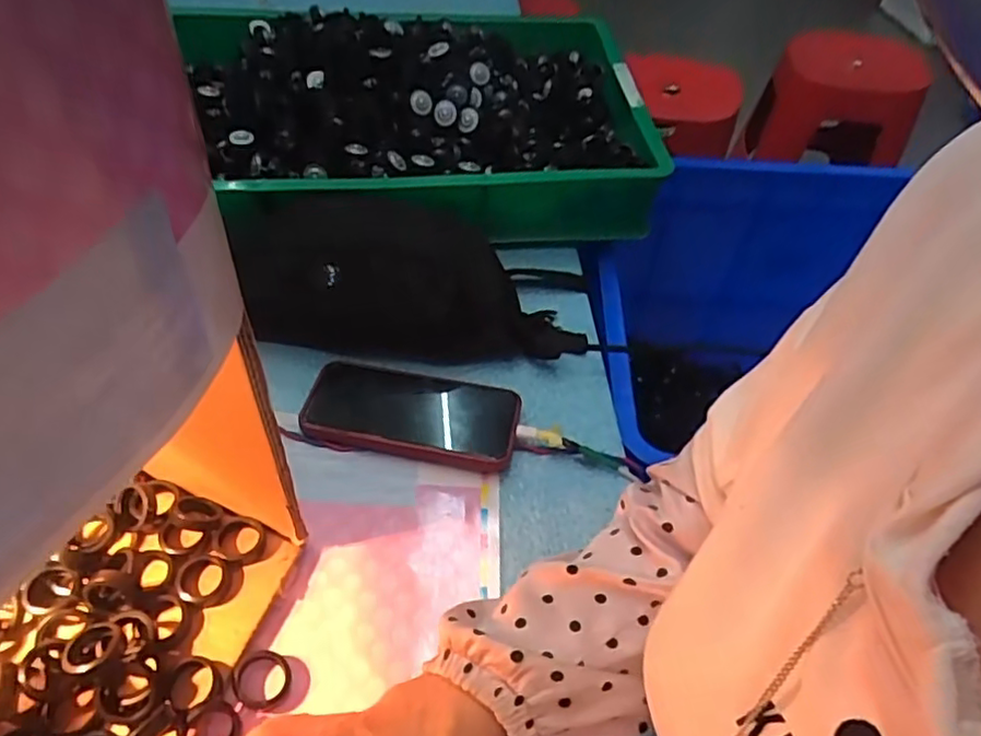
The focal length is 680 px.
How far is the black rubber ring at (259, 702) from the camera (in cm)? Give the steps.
Opposite edges: (230, 679), (292, 679)
Physical size parallel to the image plane ≈ 3.6 cm
Apparent size = 292 - 230 = 62 px
Depth = focal length × physical size / apparent size = 680 × 3.6 / 62 = 39.5 cm
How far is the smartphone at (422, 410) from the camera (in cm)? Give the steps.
Opposite edges: (305, 401), (516, 437)
Physical size parallel to the image plane ≈ 16.7 cm
Apparent size = √((516 - 305)² + (437 - 401)²) = 214 px
Depth = focal length × physical size / apparent size = 680 × 16.7 / 214 = 53.1 cm
